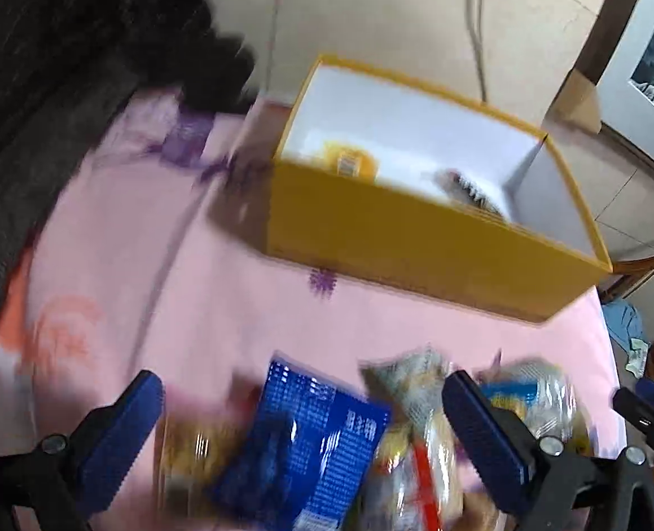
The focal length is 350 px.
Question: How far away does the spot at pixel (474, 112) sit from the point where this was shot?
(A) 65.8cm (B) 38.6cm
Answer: B

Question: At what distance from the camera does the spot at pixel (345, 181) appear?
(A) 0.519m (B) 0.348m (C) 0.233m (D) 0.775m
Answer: C

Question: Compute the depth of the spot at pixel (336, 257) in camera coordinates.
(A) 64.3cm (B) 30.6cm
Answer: B

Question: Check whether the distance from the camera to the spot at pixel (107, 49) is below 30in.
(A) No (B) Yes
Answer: B

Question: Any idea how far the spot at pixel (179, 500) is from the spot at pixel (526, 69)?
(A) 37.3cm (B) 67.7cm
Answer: B

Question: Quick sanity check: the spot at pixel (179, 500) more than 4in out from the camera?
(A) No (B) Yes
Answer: B

